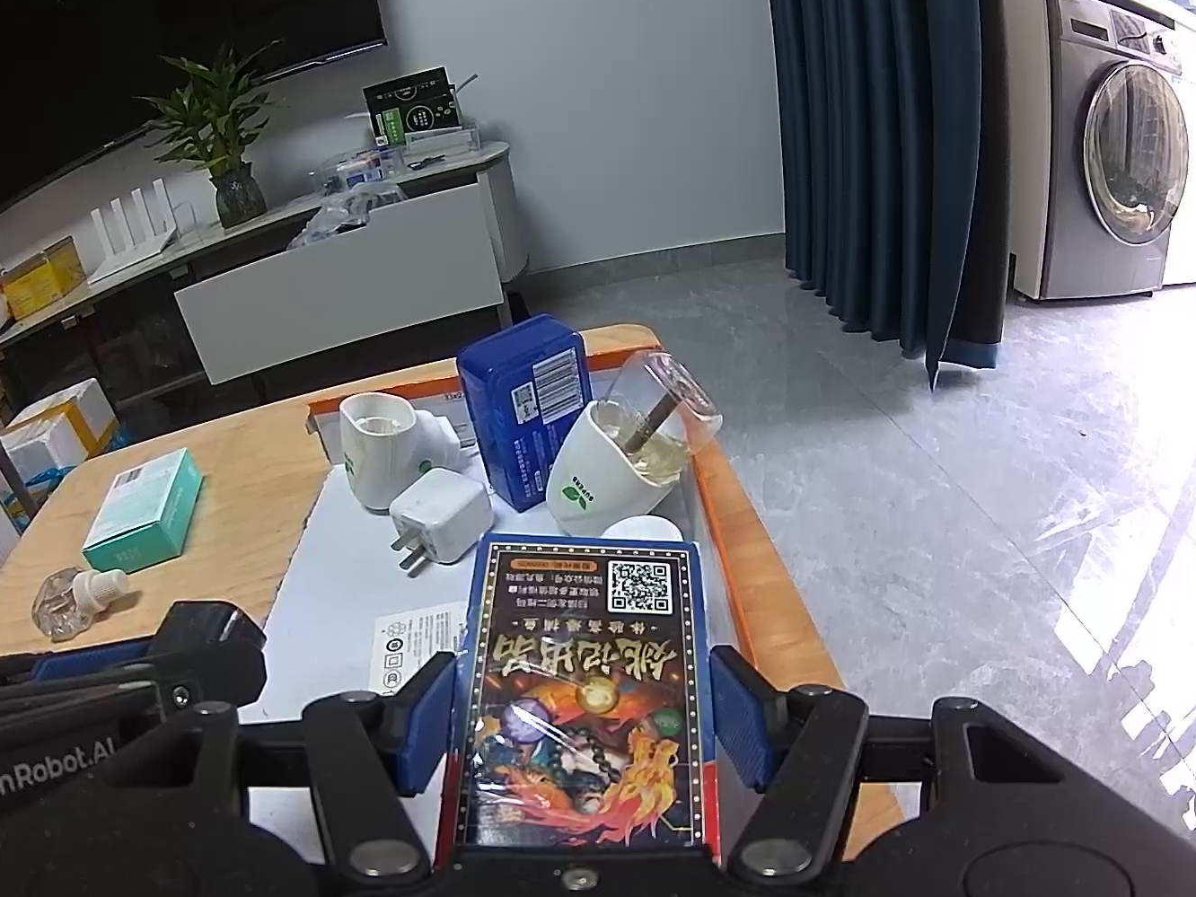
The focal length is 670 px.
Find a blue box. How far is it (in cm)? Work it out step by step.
Position in the image: (523, 377)
Opposite edges: (474, 429), (590, 395)
Size in the image = sqrt((590 - 474)^2 + (429 - 395)^2) = 121 px
Actual size: about 6.2 cm
Distance = focal length * actual size / size in the image = 670 * 6.2 / 121 = 34.3 cm
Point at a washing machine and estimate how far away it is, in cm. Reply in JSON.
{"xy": [1102, 162], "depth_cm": 107.2}
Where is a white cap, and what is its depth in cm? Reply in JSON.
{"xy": [93, 588], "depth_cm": 33.6}
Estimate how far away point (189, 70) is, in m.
0.965
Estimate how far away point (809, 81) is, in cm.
117.3
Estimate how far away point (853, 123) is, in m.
1.063
